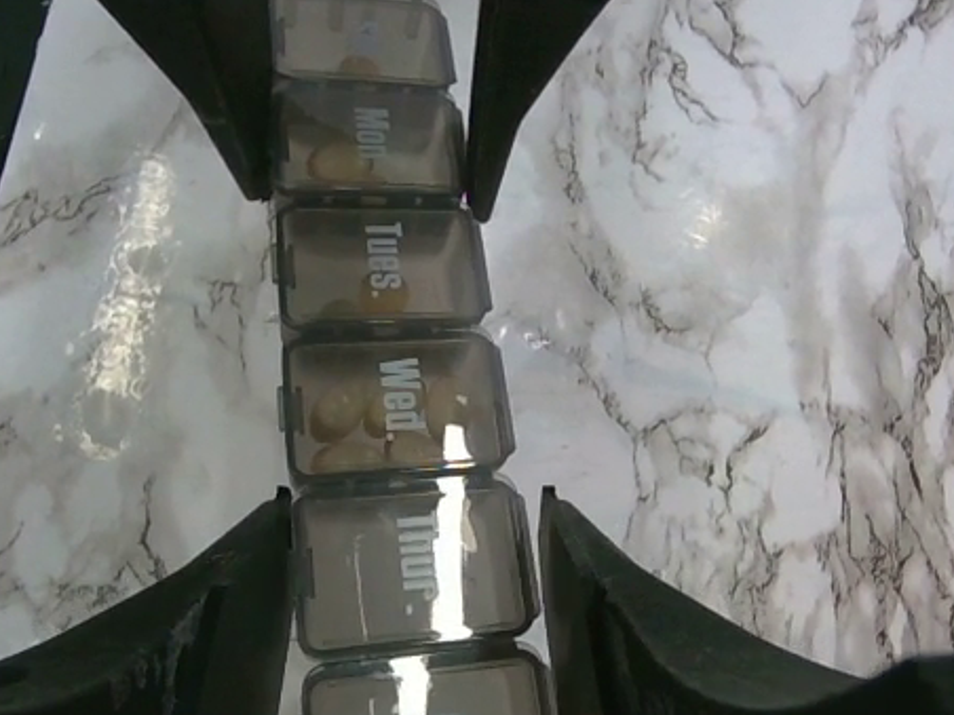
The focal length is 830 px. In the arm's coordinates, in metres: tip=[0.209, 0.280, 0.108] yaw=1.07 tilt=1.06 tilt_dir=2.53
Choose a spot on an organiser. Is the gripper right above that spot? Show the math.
Organiser: at (414, 566)
Spot straight below the gripper: (417, 523)
Error right in the image ≈ -0.002 m
Error up in the image ≈ -0.008 m
Image right, in the arm's axes = (cos(yaw), sin(yaw)) = (cos(1.07), sin(1.07)) = (0.480, 0.877)
Image up, in the arm's axes = (-sin(yaw), cos(yaw)) = (-0.877, 0.480)
Move = error right × image right + error up × image up = -0.002 × (0.480, 0.877) + (-0.008) × (-0.877, 0.480) = (0.006, -0.006) m
Goal = tip + move = (0.209, 0.280) + (0.006, -0.006) = (0.215, 0.274) m
Distance to move = √(0.006² + (-0.006)²) = 0.008 m
Lined up (within 0.02 m)? 0.008 < 0.02, so yes
